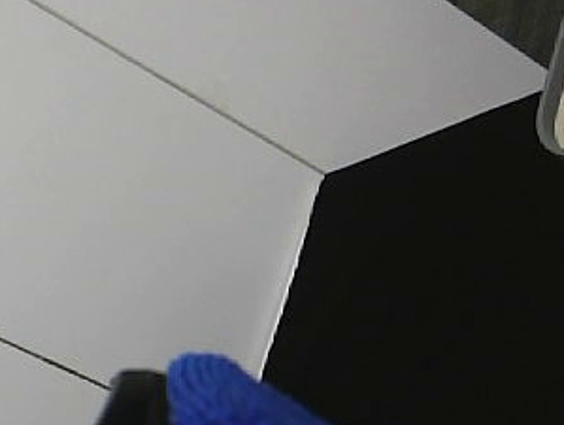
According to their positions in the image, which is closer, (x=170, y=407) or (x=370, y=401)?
(x=170, y=407)

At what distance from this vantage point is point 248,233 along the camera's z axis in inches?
50.38

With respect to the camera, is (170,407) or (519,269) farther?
(519,269)

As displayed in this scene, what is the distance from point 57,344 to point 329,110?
1.806 feet

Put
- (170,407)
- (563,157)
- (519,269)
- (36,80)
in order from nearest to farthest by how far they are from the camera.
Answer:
(170,407) → (563,157) → (519,269) → (36,80)

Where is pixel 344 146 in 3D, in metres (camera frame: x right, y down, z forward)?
(0.091, -0.098, 1.405)

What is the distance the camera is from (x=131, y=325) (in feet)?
3.796

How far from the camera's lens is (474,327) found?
91.5cm

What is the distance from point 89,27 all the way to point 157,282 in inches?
13.71

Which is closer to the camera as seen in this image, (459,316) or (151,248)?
(459,316)

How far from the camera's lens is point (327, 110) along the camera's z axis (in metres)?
1.401

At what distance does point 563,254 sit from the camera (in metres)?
0.863

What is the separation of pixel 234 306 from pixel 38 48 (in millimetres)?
425

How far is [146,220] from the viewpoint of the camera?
1198mm

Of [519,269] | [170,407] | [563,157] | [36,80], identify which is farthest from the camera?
[36,80]

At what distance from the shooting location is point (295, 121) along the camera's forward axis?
1.364 m

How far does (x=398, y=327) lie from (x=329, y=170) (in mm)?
412

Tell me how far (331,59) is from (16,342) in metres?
0.649

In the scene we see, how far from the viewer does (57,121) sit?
1.158 meters

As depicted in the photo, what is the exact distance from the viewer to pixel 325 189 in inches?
51.67

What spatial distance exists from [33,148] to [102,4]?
0.753 feet

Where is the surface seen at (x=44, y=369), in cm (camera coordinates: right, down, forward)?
(-28.2, 18.7, 108.6)

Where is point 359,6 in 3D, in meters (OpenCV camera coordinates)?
(0.120, -0.322, 1.480)
